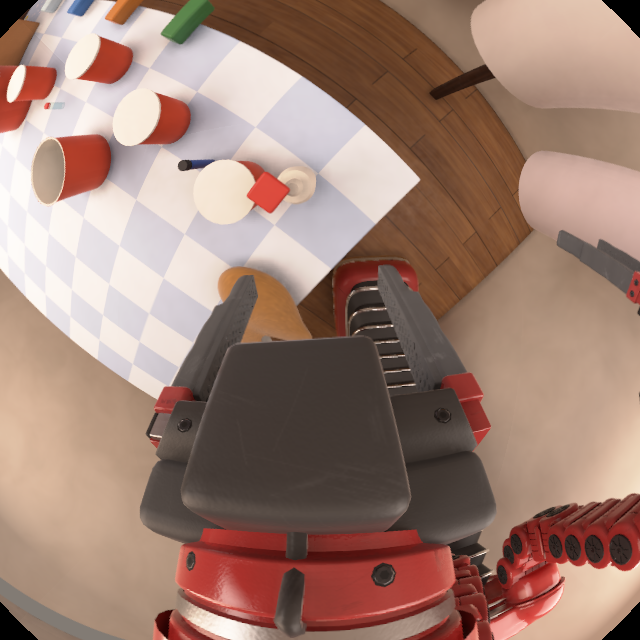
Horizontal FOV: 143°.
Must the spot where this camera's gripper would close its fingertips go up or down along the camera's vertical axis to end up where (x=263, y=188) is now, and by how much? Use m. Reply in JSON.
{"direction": "up", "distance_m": 0.159}

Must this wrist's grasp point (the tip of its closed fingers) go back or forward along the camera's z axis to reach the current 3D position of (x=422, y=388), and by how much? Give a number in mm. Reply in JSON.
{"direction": "back", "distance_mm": 77}

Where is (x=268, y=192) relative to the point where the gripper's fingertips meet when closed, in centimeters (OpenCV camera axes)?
(-7.0, -15.4, 16.1)

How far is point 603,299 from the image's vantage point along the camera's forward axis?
67.7 centimetres

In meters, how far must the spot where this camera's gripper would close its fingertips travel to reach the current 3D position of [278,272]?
0.51

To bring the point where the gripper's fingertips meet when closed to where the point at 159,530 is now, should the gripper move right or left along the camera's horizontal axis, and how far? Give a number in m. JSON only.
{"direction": "left", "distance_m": 0.033}

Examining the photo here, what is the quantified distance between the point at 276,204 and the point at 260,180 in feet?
0.14

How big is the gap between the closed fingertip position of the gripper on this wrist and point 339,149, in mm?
477

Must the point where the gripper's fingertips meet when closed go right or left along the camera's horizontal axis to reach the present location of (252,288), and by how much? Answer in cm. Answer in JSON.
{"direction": "left", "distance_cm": 4.0}

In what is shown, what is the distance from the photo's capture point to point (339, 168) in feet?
1.67

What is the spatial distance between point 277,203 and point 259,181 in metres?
0.04

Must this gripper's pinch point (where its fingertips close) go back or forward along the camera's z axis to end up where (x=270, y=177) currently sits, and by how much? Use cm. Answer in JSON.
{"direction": "forward", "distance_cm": 14.9}

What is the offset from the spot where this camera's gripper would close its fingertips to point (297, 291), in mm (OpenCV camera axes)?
(-59, -51, 524)

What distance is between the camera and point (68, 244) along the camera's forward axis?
1.824ft

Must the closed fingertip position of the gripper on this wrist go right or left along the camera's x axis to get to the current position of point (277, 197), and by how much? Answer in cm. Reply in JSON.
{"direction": "left", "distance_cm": 5.8}

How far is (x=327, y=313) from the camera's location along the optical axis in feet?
5.25

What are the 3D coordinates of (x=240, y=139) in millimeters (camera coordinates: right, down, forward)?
(-180, -408, 462)

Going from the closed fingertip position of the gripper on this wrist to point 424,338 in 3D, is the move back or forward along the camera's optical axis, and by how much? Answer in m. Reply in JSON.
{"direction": "back", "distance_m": 0.070}

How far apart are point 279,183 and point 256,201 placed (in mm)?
42

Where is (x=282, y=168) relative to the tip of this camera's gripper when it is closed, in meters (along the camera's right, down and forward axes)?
(-0.083, -0.317, 0.341)
